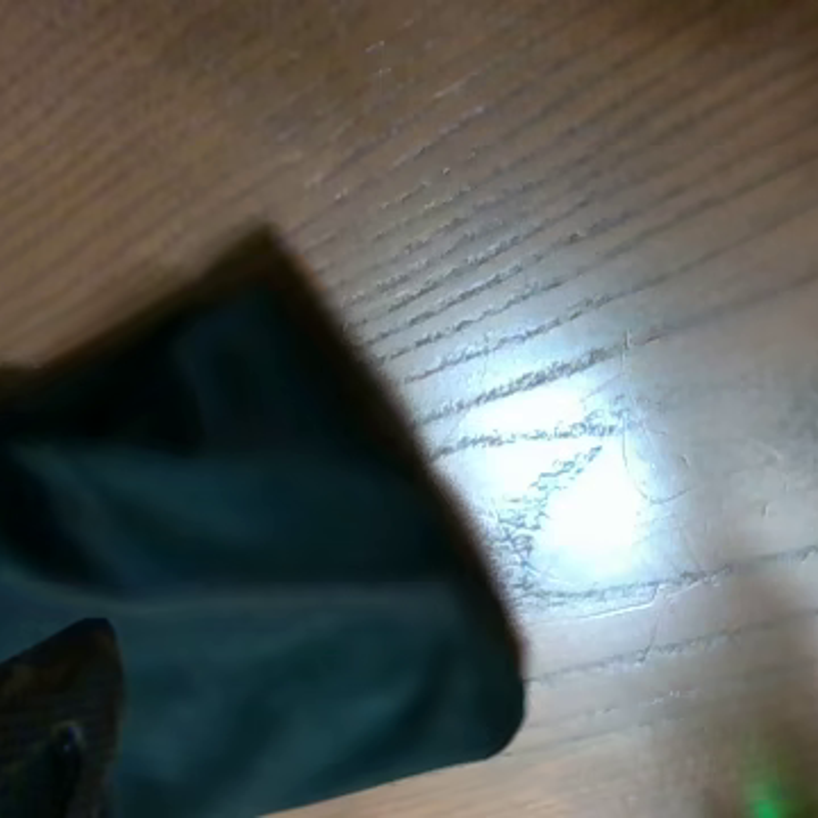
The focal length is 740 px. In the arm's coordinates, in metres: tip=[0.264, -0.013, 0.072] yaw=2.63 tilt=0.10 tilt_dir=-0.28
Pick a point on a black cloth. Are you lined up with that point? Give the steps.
Black cloth: pixel (185, 496)
Spot straight below the gripper: (516, 396)
Error right in the image: about -0.084 m
Error up in the image: about -0.031 m
Image right, in the arm's axes = (cos(yaw), sin(yaw)) = (cos(2.63), sin(2.63)) = (-0.872, 0.490)
Image up, in the arm's axes = (-sin(yaw), cos(yaw)) = (-0.490, -0.872)
Move = error right * image right + error up * image up = -0.084 * (-0.872, 0.490) + (-0.031) * (-0.490, -0.872) = (0.088, -0.014) m
Target = tip + move = (0.264, -0.013) + (0.088, -0.014) = (0.352, -0.027) m
Distance to move = sqrt(0.088^2 + (-0.014)^2) = 0.089 m
Lined up (within 0.02 m)? 0.089 >= 0.02, so no
